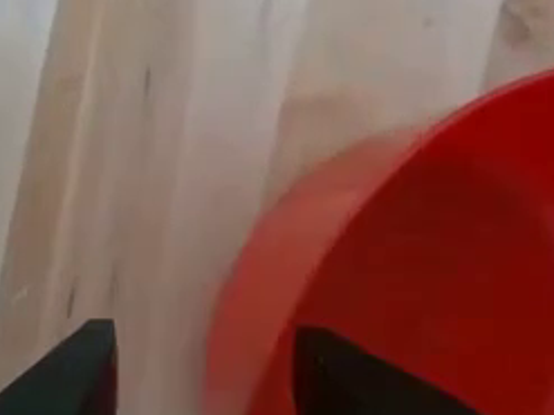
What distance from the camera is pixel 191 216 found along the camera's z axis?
149mm

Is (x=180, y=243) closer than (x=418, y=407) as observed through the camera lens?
No

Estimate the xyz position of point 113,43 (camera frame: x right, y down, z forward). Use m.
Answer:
(-0.032, -0.032, 0.138)

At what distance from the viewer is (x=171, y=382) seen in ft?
0.489

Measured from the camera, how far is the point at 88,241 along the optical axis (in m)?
0.139

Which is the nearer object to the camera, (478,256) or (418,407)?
(418,407)

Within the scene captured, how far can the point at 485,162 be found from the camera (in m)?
0.159

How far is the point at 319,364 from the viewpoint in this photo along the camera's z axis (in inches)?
3.75

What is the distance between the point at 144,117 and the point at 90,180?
0.055 feet

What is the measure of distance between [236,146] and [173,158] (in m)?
0.014

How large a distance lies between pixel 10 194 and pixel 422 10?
0.337 ft

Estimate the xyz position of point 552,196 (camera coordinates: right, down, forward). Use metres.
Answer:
(0.057, -0.002, 0.166)

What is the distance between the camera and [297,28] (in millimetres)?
159

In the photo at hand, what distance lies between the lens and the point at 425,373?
0.164 m

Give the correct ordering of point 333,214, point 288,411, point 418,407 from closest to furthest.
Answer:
point 418,407
point 333,214
point 288,411

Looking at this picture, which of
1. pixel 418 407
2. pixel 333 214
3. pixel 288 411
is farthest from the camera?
pixel 288 411

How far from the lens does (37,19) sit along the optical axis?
0.426 ft

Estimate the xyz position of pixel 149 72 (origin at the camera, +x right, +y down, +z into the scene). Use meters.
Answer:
(-0.026, -0.027, 0.142)

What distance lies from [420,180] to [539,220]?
3.2cm

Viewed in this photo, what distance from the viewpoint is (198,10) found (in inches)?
5.78

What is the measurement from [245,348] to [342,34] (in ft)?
0.250

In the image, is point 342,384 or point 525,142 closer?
point 342,384
